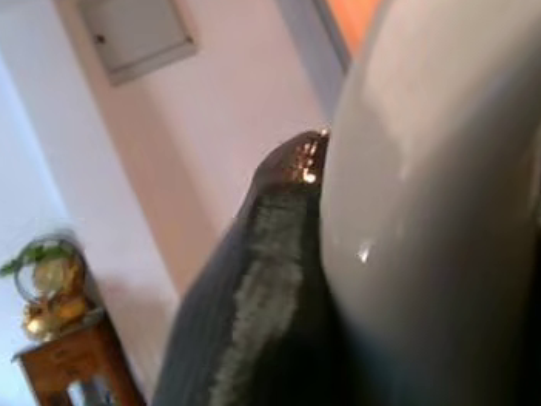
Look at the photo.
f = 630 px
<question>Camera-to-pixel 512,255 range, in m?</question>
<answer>0.055 meters</answer>
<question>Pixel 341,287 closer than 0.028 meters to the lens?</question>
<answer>No</answer>
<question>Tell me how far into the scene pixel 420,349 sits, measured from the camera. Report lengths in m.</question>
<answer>0.059 meters</answer>
